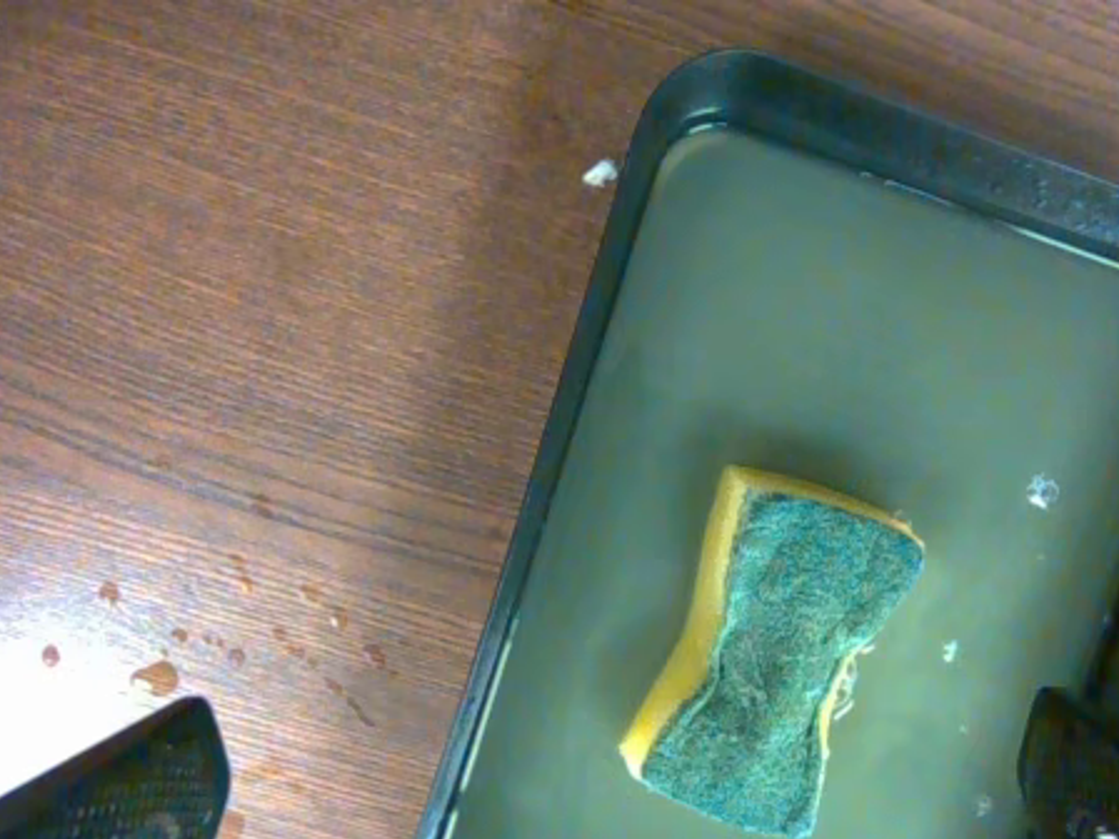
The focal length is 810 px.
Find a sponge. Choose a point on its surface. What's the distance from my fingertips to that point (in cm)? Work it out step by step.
Where the fingertips would meet: pixel (621, 738), depth ≈ 9.5 cm
Sponge: pixel (813, 558), depth ≈ 21.6 cm
Forward = object depth − fingertip depth = 21.6 − 9.5 = 12.1 cm
Right of the fingertips ≈ 5.0 cm
Down from the fingertips ≈ -0.5 cm
Total distance = √(forward² + right² + down²) = √(12.1² + 5.0² + (-0.5)²) = 13.1 cm
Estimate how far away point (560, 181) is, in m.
0.234
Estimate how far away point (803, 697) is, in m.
0.219
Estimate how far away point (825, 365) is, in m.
0.238
